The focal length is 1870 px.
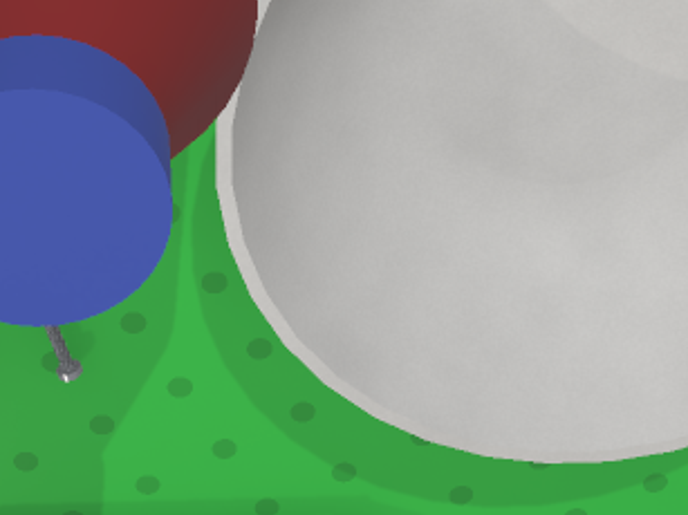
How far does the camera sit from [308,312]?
1.222 feet

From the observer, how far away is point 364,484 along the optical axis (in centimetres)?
44.4

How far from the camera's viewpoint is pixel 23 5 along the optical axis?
211 mm

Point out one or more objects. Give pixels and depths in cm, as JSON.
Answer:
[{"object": "bowl", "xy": [624, 104], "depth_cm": 39.1}, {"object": "bottle", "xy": [50, 7], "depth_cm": 21.1}, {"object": "bolt", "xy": [63, 357], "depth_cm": 41.1}]

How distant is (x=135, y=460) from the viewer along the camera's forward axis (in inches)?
17.08

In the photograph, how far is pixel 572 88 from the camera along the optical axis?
38.8 centimetres
